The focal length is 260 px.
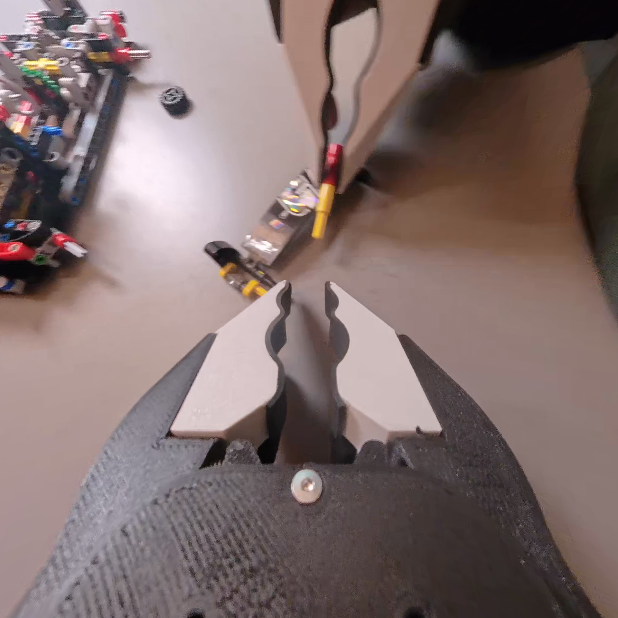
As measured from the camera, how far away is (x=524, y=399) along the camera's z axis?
0.139m

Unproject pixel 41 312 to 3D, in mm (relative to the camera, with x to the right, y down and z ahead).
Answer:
(-174, 2, 168)

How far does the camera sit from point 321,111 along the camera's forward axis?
0.127 m

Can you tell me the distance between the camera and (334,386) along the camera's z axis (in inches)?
2.98

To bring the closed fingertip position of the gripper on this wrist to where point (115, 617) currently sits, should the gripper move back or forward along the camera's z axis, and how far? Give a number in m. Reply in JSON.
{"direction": "back", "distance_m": 0.116}

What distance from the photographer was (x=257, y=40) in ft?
0.705

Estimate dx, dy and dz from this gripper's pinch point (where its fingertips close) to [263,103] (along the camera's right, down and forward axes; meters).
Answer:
(-0.035, -0.144, 0.047)

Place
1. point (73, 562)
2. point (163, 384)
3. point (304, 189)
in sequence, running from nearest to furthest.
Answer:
1. point (73, 562)
2. point (163, 384)
3. point (304, 189)

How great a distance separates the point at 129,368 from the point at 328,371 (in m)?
0.119

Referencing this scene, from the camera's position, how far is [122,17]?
206mm

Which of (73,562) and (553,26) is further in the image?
(553,26)

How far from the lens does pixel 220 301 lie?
16.3 centimetres

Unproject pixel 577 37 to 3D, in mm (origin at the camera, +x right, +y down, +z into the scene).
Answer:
(195, -197, 188)

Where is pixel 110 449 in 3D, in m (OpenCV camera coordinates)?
(-0.046, 0.033, 0.060)

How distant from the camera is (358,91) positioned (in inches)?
4.69

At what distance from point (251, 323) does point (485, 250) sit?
0.494 ft

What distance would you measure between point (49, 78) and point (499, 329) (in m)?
0.343

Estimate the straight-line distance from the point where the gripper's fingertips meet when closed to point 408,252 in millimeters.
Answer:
67

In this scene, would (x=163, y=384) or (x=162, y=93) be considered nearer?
(x=163, y=384)

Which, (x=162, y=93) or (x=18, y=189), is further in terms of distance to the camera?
(x=162, y=93)

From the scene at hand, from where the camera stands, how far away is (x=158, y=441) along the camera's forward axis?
0.062 meters

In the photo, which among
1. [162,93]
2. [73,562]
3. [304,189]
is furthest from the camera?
[162,93]

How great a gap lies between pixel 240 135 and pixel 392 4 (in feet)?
0.409

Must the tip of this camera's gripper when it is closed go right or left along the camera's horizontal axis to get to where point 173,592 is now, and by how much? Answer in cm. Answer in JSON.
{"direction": "left", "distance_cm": 2.0}

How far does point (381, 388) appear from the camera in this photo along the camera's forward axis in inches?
2.95

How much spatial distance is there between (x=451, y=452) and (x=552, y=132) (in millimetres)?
234

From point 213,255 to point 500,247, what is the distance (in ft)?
0.581
